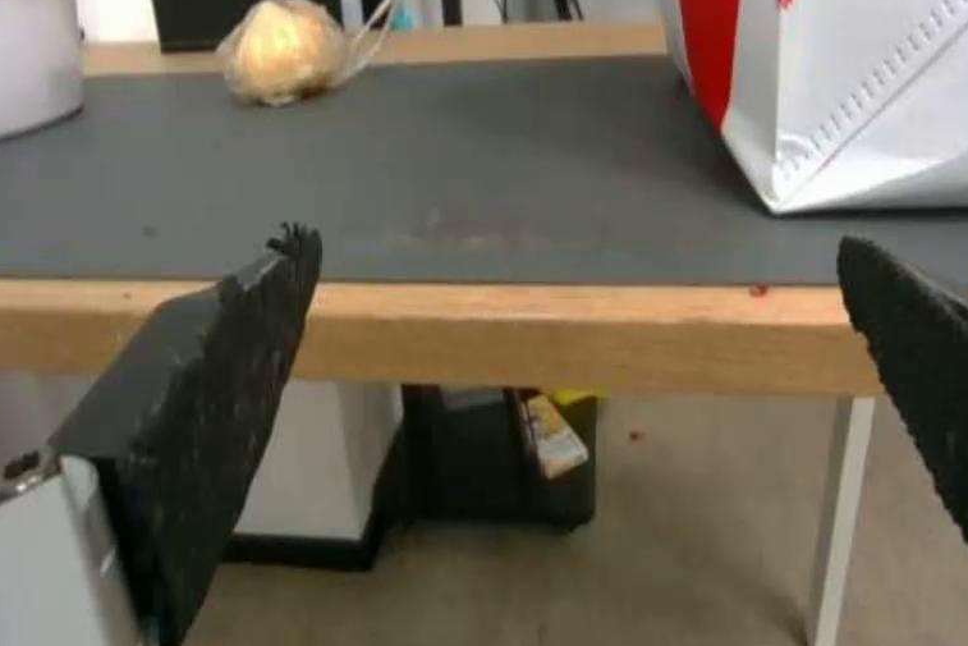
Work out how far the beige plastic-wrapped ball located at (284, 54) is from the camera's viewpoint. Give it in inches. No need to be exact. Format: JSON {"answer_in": 20}
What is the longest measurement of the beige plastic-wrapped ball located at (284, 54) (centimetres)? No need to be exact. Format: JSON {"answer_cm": 10}
